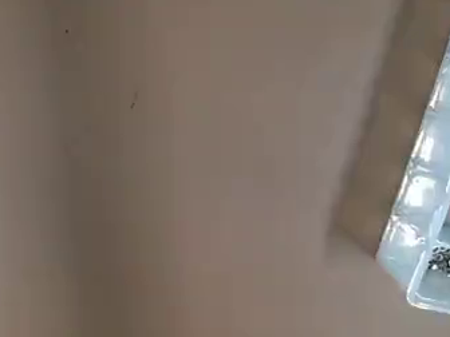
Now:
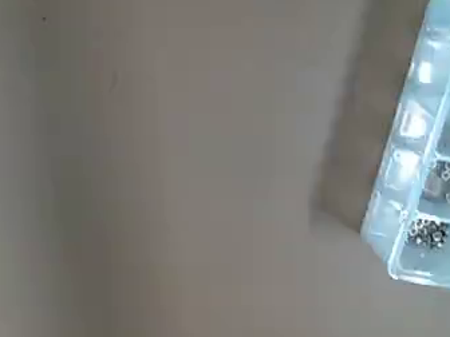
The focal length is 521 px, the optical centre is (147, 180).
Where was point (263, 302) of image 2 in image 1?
[275, 324]
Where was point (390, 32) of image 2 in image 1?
[413, 58]
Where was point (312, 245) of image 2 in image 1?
[327, 268]
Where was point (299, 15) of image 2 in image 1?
[323, 37]
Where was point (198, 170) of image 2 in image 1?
[216, 189]
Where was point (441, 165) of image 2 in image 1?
out of view
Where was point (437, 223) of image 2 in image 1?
out of view
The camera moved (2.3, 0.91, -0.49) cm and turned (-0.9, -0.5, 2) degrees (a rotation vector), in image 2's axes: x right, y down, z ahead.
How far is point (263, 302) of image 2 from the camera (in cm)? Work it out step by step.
In image 1: (275, 324)
Lens distortion: small
Corrected for the turn = (275, 324) rotated by (0.9, 0.5, -2) degrees = (284, 311)
Shift in x = 284 − 263 = 21 px
Pixels from centre = 284 − 147 = 137 px
Depth = (focal length × move right − pixels from centre × move ahead) / shift = (521 × 2.3 − 137 × (-0.49)) / 21 = (1198.3 − (-67.13)) / 21 = 1265.43 / 21 = 60.3 cm
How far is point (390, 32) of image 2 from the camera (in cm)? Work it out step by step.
In image 1: (413, 58)
Lens distortion: small
Corrected for the turn = (413, 58) rotated by (0.9, 0.5, -2) degrees = (415, 39)
Shift in x = 415 − 390 = 25 px
Pixels from centre = 415 − 147 = 268 px
Depth = (focal length × move right − pixels from centre × move ahead) / shift = (521 × 2.3 − 268 × (-0.49)) / 25 = (1198.3 − (-131.32)) / 25 = 1329.62 / 25 = 53.2 cm
